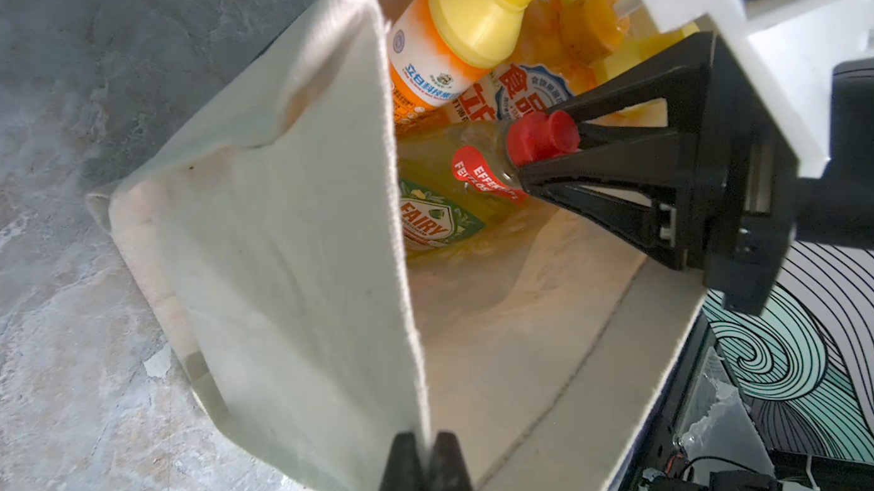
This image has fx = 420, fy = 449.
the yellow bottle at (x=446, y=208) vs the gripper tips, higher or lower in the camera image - higher
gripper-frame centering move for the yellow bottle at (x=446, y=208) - 1.7 cm to the right / 3.1 cm down
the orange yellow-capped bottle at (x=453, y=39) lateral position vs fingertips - 1.7 cm to the right
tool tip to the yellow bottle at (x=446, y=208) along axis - 17.3 cm
